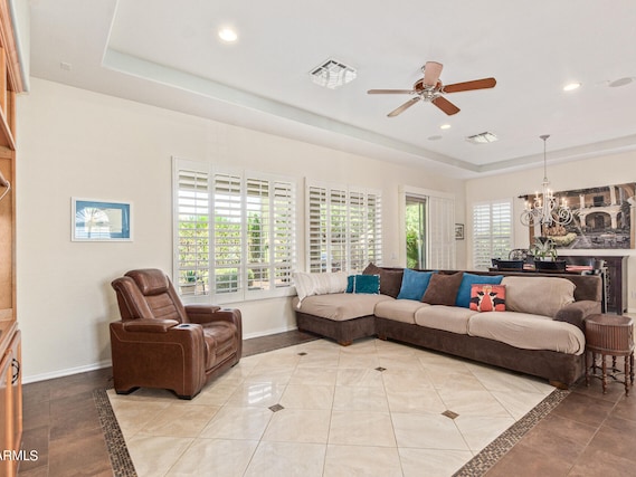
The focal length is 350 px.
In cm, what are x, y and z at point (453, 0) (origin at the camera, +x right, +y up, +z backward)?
(100, 175, -261)

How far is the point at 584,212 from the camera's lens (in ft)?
22.1

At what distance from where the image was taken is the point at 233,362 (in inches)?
141

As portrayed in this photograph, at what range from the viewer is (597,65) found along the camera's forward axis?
352 cm

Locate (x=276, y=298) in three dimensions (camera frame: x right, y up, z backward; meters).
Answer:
(-0.59, -0.86, -5.06)

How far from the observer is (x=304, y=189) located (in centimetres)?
541

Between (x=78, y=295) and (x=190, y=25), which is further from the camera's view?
(x=78, y=295)

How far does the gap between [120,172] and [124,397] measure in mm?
2255

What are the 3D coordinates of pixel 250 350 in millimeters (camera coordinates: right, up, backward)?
(-804, -1342, -4249)

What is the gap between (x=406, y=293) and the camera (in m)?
4.92

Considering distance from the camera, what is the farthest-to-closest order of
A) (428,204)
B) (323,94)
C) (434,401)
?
(428,204) → (323,94) → (434,401)

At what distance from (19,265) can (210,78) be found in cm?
258

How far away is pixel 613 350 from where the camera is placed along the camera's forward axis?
298cm

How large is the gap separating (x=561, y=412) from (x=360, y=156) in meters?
4.64

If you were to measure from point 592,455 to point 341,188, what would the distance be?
4.48 meters

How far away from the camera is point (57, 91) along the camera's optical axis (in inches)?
136

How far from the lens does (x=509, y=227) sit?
7.82 meters

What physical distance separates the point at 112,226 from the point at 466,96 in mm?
4298

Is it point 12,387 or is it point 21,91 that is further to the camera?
point 21,91

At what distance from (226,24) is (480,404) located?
12.0 feet

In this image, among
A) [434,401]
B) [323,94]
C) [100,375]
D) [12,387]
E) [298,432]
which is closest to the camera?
[12,387]

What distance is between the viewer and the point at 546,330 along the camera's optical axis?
3.19 m

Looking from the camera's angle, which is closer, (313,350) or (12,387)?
(12,387)
